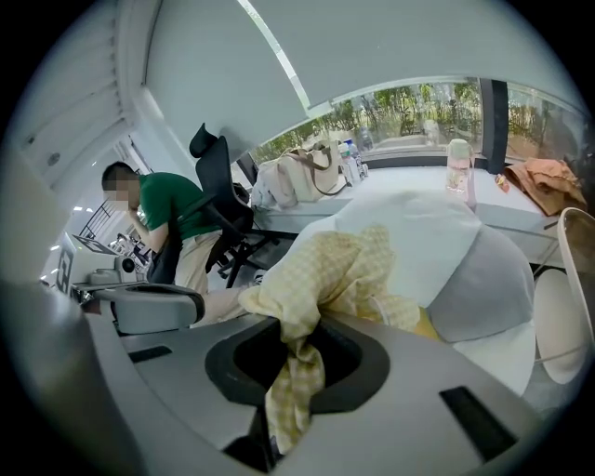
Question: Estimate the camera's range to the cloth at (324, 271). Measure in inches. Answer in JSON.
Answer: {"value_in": 4.0}

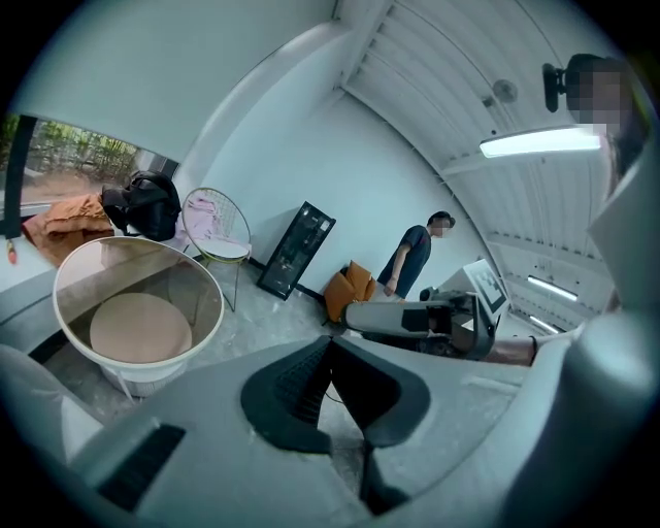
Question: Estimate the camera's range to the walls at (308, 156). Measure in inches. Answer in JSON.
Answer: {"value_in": 68.7}

